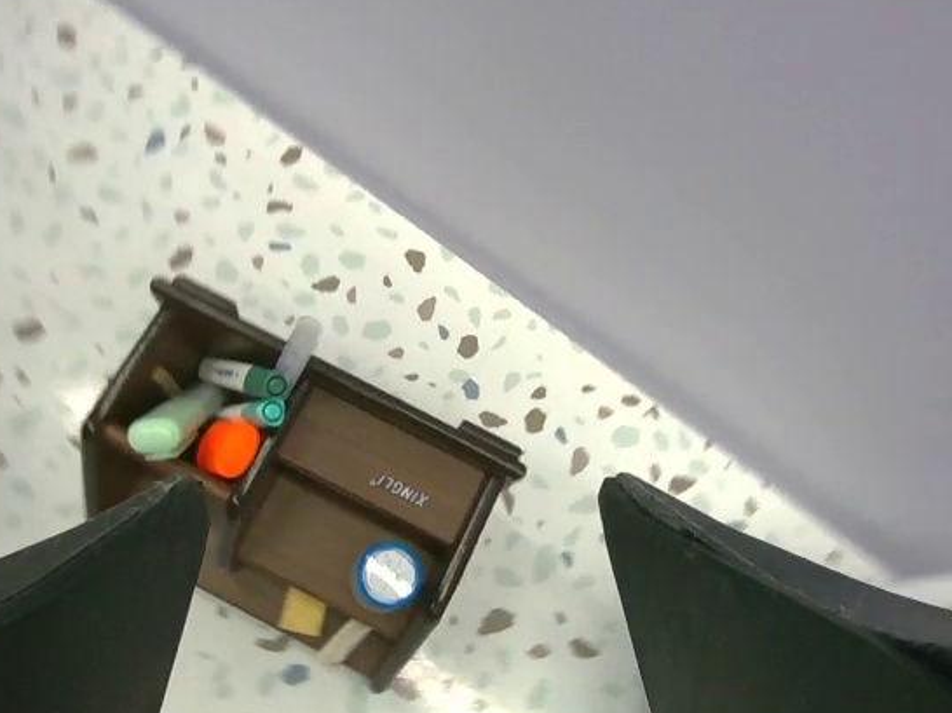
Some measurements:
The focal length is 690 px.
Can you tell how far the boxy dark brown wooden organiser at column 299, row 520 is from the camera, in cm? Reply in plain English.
The z-distance from the camera to the boxy dark brown wooden organiser at column 299, row 520 is 35 centimetres.

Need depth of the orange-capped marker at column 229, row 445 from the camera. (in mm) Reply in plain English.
The distance between the lens and the orange-capped marker at column 229, row 445 is 305 millimetres.

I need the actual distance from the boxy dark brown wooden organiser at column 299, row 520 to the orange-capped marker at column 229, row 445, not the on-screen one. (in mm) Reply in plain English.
The distance of the boxy dark brown wooden organiser at column 299, row 520 from the orange-capped marker at column 229, row 445 is about 66 millimetres.

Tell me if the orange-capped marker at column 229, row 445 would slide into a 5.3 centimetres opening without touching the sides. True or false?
True

